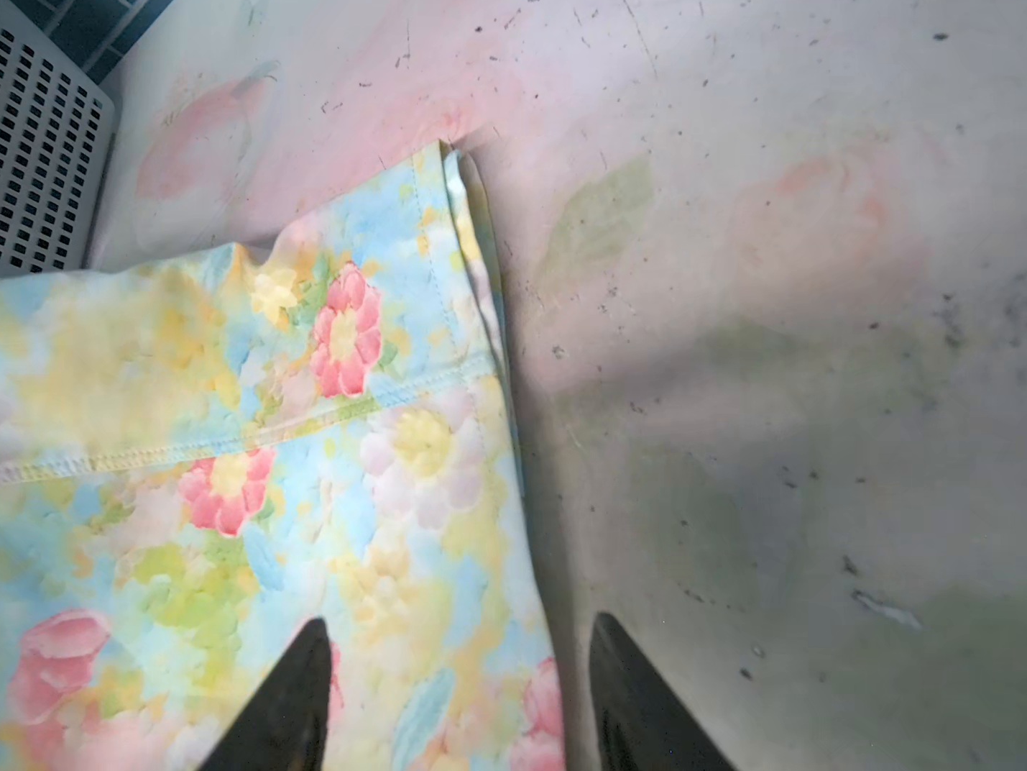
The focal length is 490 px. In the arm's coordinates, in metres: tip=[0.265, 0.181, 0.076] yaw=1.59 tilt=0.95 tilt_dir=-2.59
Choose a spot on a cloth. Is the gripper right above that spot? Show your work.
Cloth: pixel (78, 476)
Going straight down, the gripper lands at: (572, 599)
Error right in the picture ~ -0.199 m
Error up in the picture ~ 0.041 m
Picture right, in the arm's axes = (cos(yaw), sin(yaw)) = (cos(1.59), sin(1.59)) = (-0.019, 1.000)
Picture up, in the arm's axes = (-sin(yaw), cos(yaw)) = (-1.000, -0.019)
Move = error right * picture right + error up * picture up = -0.199 * (-0.019, 1.000) + 0.041 * (-1.000, -0.019) = (-0.037, -0.200) m
Goal = tip + move = (0.265, 0.181) + (-0.037, -0.200) = (0.228, -0.019) m
Length of the move = sqrt((-0.037)**2 + (-0.200)**2) = 0.203 m
Lined up (within 0.02 m)? 0.203 >= 0.02, so no
